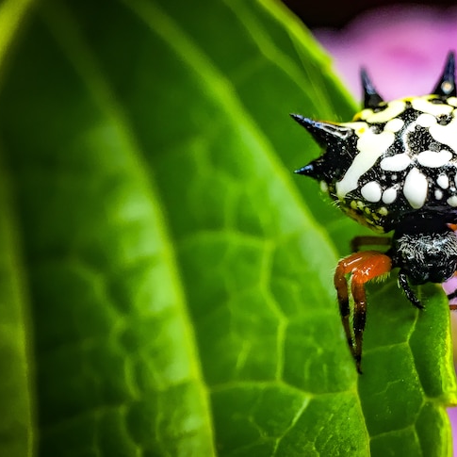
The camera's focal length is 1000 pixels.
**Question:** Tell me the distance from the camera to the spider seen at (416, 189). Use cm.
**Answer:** 3.9

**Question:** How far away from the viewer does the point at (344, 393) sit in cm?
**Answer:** 3.7

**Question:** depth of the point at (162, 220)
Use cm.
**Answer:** 4.0

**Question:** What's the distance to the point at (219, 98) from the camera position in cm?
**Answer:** 4.0

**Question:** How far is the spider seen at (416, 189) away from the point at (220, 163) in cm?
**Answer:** 0.8

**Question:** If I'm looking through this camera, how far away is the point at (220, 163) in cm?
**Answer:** 4.0

